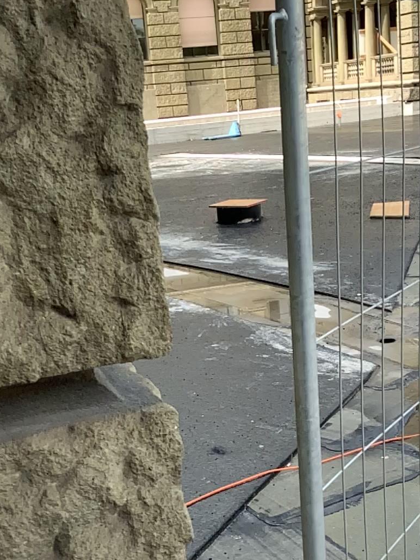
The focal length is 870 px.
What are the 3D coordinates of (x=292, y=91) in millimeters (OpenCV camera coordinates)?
(130, -293, 1376)

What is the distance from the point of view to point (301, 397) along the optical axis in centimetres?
148

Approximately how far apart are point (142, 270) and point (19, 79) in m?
0.24

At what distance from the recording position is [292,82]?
1.38 metres

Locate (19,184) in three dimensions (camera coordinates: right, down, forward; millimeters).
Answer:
(-201, -99, 940)

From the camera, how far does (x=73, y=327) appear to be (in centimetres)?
99

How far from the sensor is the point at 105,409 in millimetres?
1027

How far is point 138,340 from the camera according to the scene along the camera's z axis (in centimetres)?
101

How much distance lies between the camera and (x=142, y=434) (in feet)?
3.36

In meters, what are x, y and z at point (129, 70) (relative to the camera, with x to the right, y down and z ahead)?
(-0.08, -0.22, 0.95)

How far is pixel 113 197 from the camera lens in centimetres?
98

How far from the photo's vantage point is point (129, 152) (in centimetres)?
96

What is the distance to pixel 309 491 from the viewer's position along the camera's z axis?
1.55 meters
